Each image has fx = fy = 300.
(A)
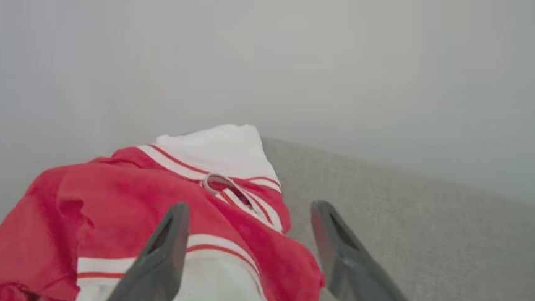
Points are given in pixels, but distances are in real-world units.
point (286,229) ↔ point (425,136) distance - 9.9 in
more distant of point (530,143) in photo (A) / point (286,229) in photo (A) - point (530,143) in photo (A)
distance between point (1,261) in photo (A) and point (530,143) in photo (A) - 20.3 in
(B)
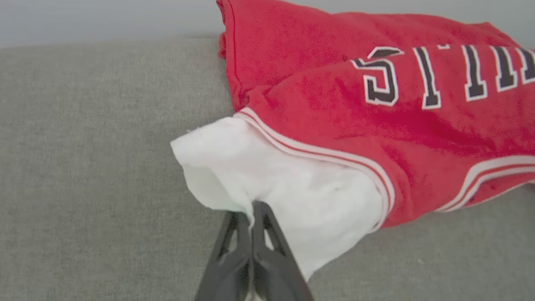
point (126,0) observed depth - 13.3 in
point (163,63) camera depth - 10.6 in
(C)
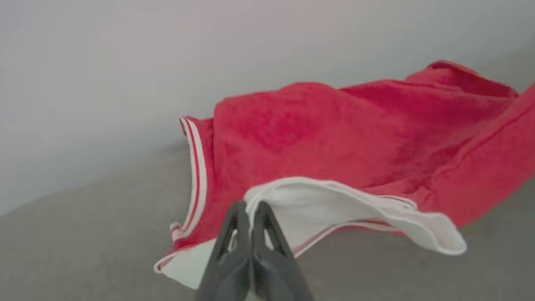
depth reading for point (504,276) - 9.3 in
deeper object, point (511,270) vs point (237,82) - point (237,82)
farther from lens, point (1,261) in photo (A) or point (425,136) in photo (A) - point (425,136) in photo (A)
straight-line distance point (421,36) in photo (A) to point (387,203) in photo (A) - 7.2 in
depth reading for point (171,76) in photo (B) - 10.4 in
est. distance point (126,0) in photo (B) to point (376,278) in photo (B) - 14.7 in
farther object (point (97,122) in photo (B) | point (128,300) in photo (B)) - point (97,122) in photo (B)
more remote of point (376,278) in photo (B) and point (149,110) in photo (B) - point (149,110) in photo (B)
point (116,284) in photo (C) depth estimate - 9.9 in
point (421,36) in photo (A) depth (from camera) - 13.1 in
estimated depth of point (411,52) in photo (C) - 18.8 in
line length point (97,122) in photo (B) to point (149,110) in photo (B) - 1.7 in
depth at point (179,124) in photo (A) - 20.7 in
